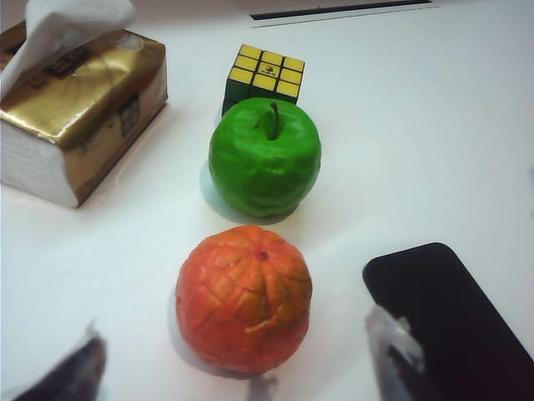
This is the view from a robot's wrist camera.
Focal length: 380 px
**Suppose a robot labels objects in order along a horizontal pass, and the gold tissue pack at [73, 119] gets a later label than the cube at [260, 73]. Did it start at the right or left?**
Right

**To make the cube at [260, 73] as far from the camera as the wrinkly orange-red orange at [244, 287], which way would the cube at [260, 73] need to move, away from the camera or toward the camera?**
Toward the camera

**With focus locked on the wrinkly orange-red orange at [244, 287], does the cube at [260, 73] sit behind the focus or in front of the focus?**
Behind the focus

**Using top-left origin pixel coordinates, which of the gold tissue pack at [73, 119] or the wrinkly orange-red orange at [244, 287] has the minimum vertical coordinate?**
The gold tissue pack

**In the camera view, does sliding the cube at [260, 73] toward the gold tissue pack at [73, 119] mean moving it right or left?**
Left

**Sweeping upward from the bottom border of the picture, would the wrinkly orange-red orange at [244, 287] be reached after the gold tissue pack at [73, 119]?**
No

